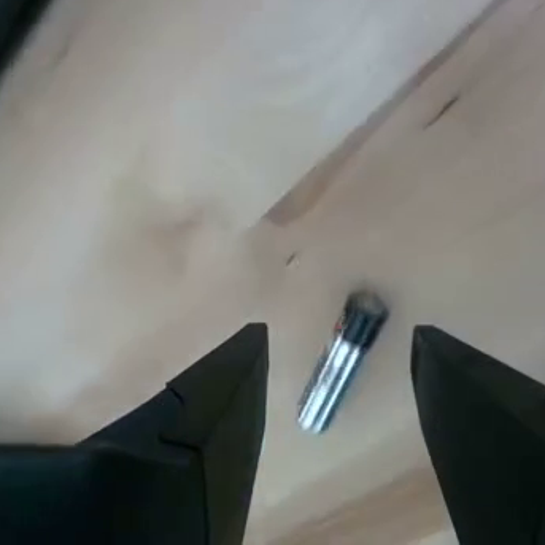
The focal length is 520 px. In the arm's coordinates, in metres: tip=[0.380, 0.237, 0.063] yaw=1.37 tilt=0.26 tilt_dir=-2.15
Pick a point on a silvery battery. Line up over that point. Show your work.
Silvery battery: pixel (342, 363)
Where the gripper would land: (372, 280)
Offset right in the image: about -0.009 m
Offset up in the image: about -0.030 m
Image right, in the arm's axes = (cos(yaw), sin(yaw)) = (cos(1.37), sin(1.37)) = (0.199, 0.980)
Image up, in the arm's axes = (-sin(yaw), cos(yaw)) = (-0.980, 0.199)
Move = offset right * image right + offset up * image up = -0.009 * (0.199, 0.980) + (-0.030) * (-0.980, 0.199) = (0.028, -0.015) m
New position = tip + move = (0.380, 0.237) + (0.028, -0.015) = (0.408, 0.222) m
Distance to move = sqrt(0.028^2 + (-0.015)^2) = 0.032 m
Lined up before the move (within 0.02 m)? 0.032 >= 0.02, so no
